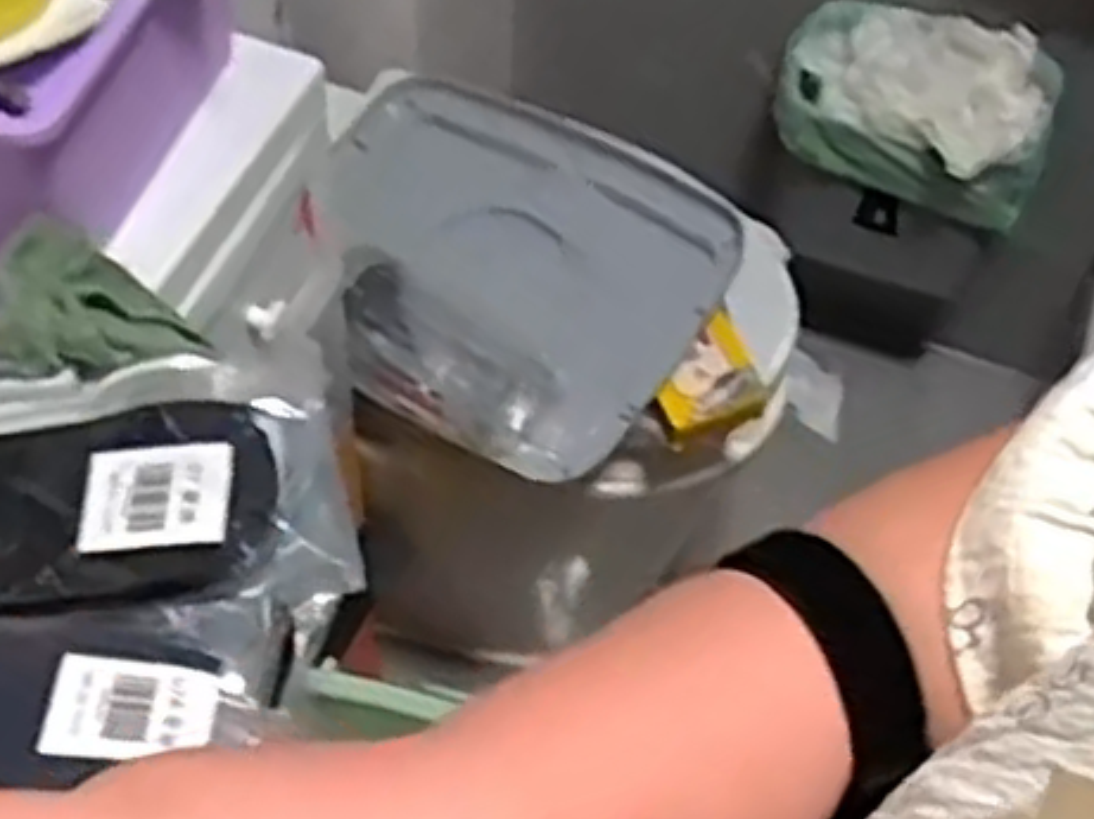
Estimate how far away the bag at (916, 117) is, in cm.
144.7
